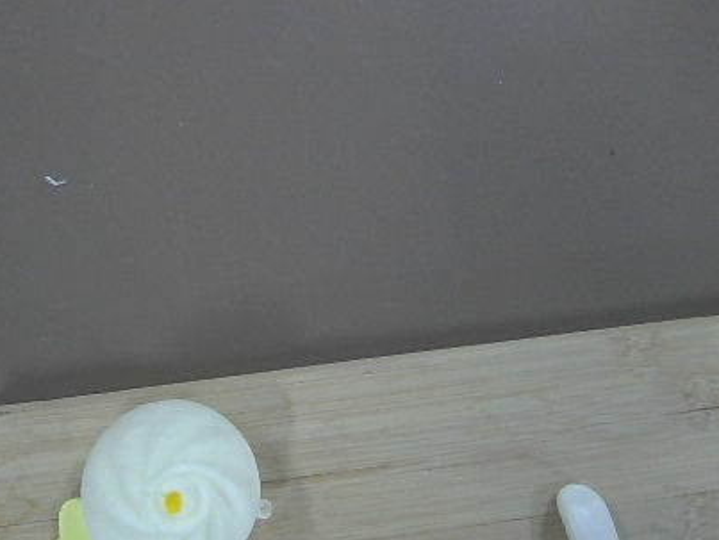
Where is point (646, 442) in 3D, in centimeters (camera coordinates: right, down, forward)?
(10.7, 6.5, 32.2)

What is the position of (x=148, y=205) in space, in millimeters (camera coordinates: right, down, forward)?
(-80, -24, 310)

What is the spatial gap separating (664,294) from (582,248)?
0.038 m

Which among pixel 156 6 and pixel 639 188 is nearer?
pixel 156 6

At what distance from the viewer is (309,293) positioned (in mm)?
319

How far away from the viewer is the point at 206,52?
0.319 meters

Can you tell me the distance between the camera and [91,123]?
30.8 cm

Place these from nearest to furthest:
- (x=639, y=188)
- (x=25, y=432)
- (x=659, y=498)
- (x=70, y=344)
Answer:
(x=25, y=432)
(x=70, y=344)
(x=659, y=498)
(x=639, y=188)

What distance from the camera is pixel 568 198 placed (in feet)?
1.120

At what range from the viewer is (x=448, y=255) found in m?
0.330

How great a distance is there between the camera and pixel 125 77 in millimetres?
312

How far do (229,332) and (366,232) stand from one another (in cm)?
6.6

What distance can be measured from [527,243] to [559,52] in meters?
0.079

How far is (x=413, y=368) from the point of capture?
30.8 centimetres

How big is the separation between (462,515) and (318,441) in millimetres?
60

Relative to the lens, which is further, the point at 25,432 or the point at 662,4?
the point at 662,4

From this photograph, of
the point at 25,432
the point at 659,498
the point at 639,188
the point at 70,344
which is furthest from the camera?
the point at 639,188

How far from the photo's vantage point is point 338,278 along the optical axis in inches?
12.66

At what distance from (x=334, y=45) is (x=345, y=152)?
4.3cm

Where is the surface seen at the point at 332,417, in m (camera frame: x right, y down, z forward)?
(-0.010, 0.054, 0.301)

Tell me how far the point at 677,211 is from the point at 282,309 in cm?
16.5

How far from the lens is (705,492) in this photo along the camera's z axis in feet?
1.066

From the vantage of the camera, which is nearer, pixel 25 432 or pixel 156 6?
pixel 25 432
